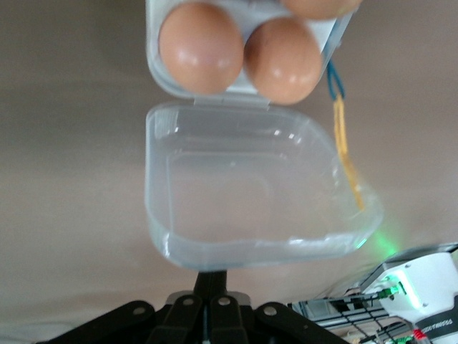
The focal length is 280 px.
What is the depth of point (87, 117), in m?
0.20
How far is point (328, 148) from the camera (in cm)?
19.3
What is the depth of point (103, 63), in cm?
17.3
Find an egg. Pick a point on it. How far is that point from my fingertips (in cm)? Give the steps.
Where the fingertips would meet: at (213, 280), depth ≈ 16.4 cm
Egg: at (201, 41), depth ≈ 12.5 cm
Forward = object depth - fingertip depth = 12.5 - 16.4 = -3.9 cm
Right of the fingertips ≈ -0.3 cm
Down from the fingertips ≈ -12.3 cm
Straight-line distance = √(forward² + right² + down²) = √((-3.9)² + (-0.3)² + (-12.3)²) = 12.9 cm
